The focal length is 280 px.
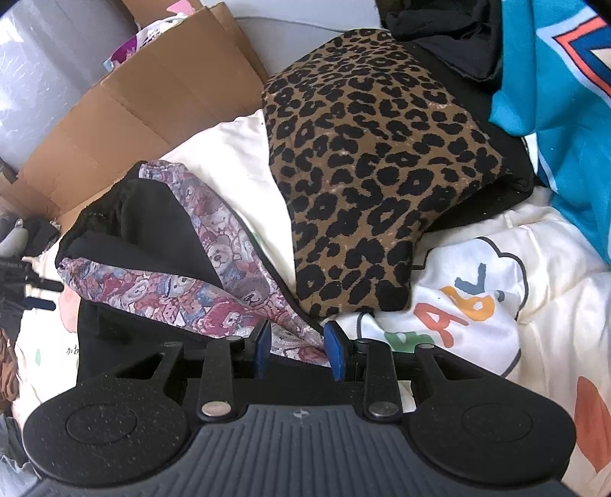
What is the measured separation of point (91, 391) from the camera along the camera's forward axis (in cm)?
5.0

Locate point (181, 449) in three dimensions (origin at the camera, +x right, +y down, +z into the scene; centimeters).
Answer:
(-2.4, 3.7, 4.2)

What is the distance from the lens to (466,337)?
17.9 centimetres

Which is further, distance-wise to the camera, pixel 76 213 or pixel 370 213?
pixel 76 213

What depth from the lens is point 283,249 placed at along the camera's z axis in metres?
0.271

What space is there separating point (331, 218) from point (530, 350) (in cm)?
19.8

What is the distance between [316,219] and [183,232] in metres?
0.184

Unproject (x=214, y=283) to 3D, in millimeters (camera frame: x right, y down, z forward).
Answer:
(-94, 27, 281)

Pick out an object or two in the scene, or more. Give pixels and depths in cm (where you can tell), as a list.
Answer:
- turquoise garment (553, 77)
- leopard-print garment (366, 183): 21.9 cm

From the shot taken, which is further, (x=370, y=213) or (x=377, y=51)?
(x=377, y=51)

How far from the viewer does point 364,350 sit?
0.291 feet

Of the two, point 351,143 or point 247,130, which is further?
point 247,130

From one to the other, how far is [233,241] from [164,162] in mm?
237

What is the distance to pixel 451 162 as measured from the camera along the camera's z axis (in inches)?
7.70

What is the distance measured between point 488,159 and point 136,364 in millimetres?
262

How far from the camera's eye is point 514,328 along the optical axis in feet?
0.507

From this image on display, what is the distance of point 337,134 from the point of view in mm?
228

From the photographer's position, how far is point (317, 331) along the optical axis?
0.212m
